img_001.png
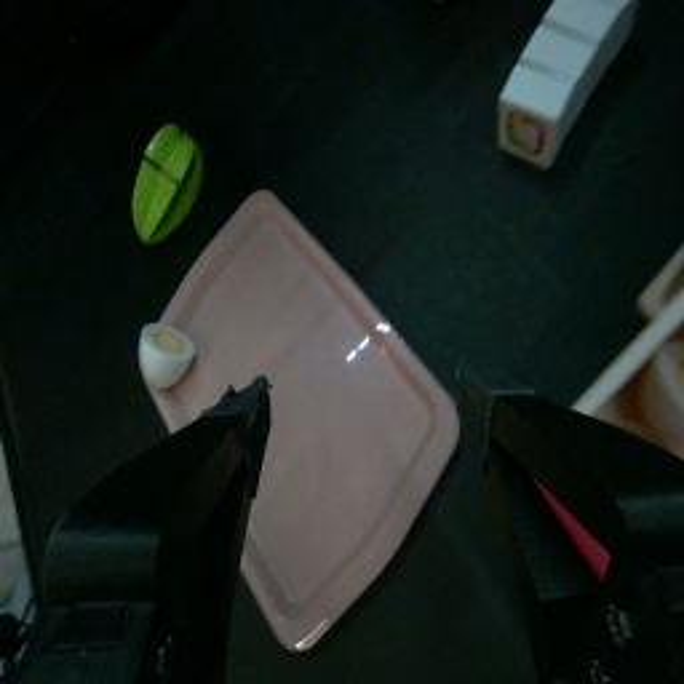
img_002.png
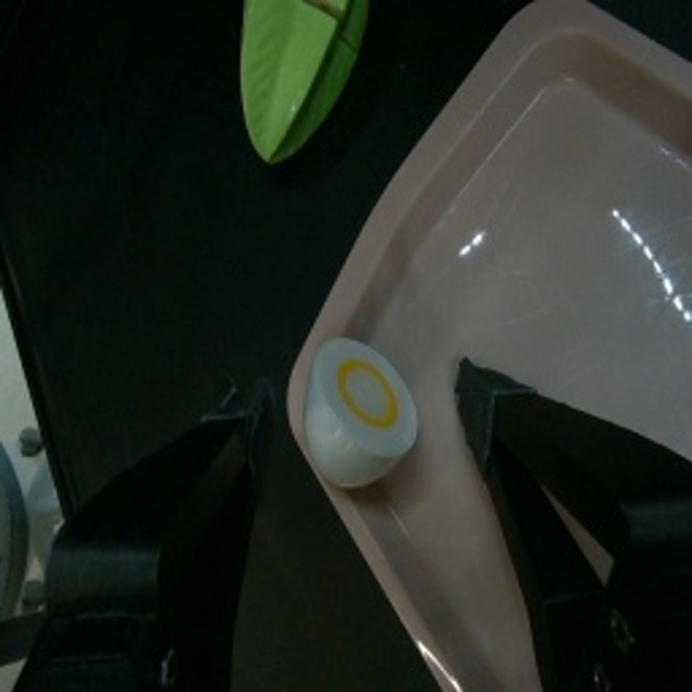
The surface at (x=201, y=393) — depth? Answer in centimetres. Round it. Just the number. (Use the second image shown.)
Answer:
21
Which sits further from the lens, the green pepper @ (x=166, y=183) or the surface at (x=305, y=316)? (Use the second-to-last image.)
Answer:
green pepper @ (x=166, y=183)
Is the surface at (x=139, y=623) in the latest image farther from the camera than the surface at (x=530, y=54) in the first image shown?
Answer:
no
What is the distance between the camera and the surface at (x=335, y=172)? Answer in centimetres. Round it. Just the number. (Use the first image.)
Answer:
33
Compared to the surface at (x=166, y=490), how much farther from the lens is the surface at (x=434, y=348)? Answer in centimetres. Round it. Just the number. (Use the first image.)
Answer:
18
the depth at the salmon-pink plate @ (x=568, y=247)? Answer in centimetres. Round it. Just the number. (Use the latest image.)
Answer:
14
